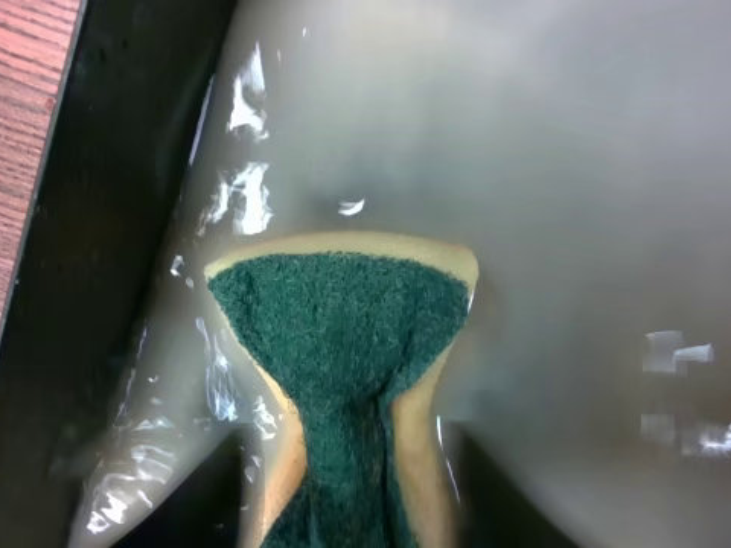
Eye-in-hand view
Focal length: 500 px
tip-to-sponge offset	left: 0.00 metres, up: 0.03 metres, forward: 0.00 metres
